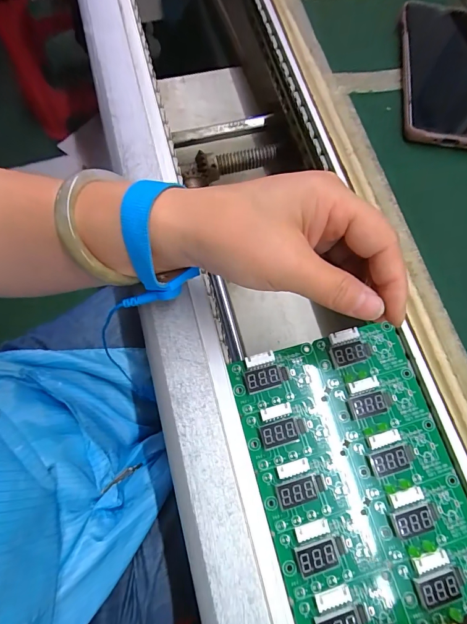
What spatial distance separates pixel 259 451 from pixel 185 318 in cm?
10.2

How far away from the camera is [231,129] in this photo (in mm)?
424

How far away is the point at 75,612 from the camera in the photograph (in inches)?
10.84

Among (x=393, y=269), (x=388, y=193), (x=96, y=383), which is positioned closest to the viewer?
(x=393, y=269)

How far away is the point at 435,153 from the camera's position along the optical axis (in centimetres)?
29.6

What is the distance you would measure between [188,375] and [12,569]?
0.150 meters

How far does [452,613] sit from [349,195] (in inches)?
9.51

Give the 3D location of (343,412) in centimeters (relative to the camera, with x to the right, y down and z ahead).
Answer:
(7.5, 6.8, 22.4)

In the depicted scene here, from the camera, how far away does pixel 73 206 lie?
0.693 feet

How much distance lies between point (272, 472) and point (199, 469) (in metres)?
0.046

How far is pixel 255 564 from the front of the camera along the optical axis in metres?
0.184

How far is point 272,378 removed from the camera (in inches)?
8.95

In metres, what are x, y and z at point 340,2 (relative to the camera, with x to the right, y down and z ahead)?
(0.117, -0.329, 0.395)

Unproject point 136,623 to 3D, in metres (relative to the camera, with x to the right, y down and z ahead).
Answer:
(-0.090, 0.290, 0.307)

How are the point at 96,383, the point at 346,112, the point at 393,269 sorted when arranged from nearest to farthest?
the point at 393,269
the point at 346,112
the point at 96,383

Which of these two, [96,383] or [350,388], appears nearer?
[350,388]

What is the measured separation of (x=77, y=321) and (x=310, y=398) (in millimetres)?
343

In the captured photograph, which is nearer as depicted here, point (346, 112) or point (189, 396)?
point (189, 396)

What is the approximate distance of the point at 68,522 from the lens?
0.942 feet

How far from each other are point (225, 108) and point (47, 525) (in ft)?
1.671

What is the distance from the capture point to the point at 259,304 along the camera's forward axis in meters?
0.375

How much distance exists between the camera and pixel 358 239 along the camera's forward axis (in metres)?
0.172

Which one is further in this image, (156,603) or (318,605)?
(156,603)
